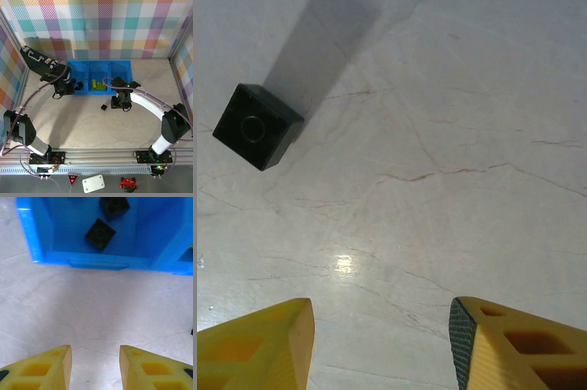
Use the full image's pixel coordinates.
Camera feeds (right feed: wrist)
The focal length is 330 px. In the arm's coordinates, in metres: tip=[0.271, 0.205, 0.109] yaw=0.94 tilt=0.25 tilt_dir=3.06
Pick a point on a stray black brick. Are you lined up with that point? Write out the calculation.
Stray black brick: pixel (256, 125)
Spot straight below the gripper: (403, 213)
Gap right in the image ≈ -0.072 m
Gap up in the image ≈ 0.051 m
Image right, in the arm's axes = (cos(yaw), sin(yaw)) = (cos(0.94), sin(0.94)) = (0.590, 0.808)
Image up, in the arm's axes = (-sin(yaw), cos(yaw)) = (-0.808, 0.590)
Move = gap right × image right + gap up × image up = -0.072 × (0.590, 0.808) + 0.051 × (-0.808, 0.590) = (-0.084, -0.028) m
New position = tip + move = (0.271, 0.205) + (-0.084, -0.028) = (0.187, 0.177) m
Length of the move = √((-0.084)² + (-0.028)²) = 0.089 m
Lined up (within 0.02 m)? 0.089 ≥ 0.02, so no
